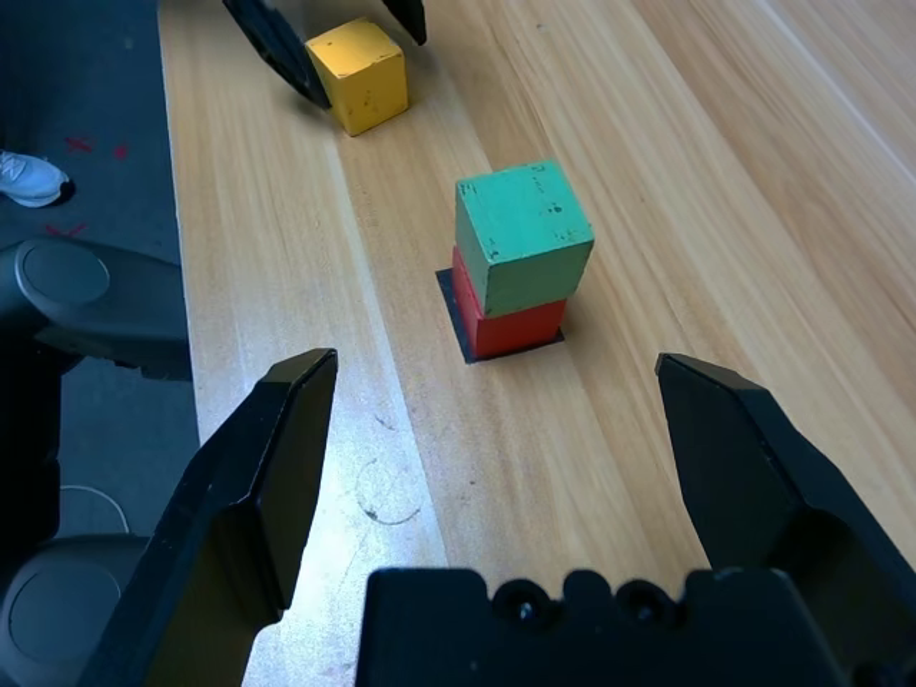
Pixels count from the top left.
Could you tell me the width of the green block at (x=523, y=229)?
50 mm.
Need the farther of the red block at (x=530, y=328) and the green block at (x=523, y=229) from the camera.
The red block.
